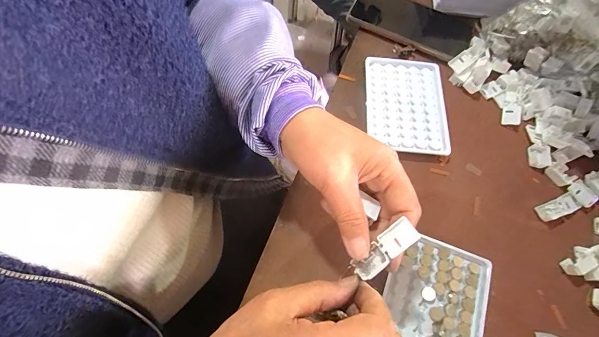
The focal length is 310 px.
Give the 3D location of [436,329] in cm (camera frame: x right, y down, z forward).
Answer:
(12.5, 14.6, 27.8)

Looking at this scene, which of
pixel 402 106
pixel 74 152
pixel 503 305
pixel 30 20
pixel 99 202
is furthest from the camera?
pixel 402 106

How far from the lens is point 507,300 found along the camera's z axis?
299 mm

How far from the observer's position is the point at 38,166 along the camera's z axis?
182 millimetres

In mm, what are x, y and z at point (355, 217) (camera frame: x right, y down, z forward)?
(42, 37, 228)

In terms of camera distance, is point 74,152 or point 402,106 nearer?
point 74,152

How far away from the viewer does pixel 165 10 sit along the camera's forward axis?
0.20 m

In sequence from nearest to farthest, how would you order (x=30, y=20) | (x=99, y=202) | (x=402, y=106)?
(x=30, y=20) < (x=99, y=202) < (x=402, y=106)

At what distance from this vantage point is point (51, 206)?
198mm

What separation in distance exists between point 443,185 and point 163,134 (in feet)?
0.96

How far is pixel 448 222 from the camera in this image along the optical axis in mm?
324

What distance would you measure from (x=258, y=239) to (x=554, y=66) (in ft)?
1.48

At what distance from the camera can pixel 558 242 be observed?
1.078ft

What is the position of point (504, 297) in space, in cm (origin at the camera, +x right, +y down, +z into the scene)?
(20.1, 12.7, 30.0)

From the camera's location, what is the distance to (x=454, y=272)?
0.30 m

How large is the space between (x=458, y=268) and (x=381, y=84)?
8.87 inches

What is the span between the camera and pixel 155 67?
0.21 meters

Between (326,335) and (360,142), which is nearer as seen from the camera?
(326,335)

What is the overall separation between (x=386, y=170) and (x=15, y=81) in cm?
22.8

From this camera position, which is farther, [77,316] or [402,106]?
[402,106]

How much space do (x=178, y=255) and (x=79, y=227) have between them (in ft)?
0.43

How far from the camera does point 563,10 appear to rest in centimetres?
33.7

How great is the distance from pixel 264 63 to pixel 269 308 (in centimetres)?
18.9
